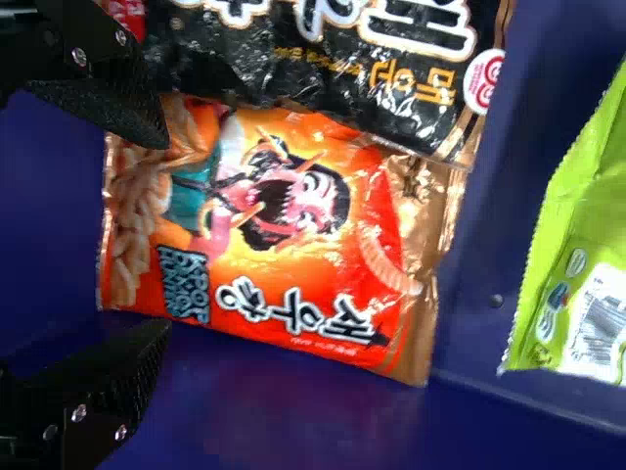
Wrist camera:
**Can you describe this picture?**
A gripper's black jaws are open around a shiny packet with a cartoon face and Korean writing, with other packets lying nearby on a blue surface.

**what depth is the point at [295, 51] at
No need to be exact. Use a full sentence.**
Along the camera's viewing axis, the point at [295, 51] is 170 mm out.

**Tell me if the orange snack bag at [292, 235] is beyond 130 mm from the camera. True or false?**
True

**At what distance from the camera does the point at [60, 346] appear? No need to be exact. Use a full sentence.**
Measured from the camera, the point at [60, 346] is 229 mm away.

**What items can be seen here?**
There are three snack bags, one orange, one black and one green, along with the black gripper jaws and a blue surface.

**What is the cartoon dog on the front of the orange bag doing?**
It's a bearded man, not a dog.

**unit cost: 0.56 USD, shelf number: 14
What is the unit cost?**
The unit cost is 0.56 USD.

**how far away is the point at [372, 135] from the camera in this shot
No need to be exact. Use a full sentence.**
The z-distance from the camera to the point at [372, 135] is 181 mm.

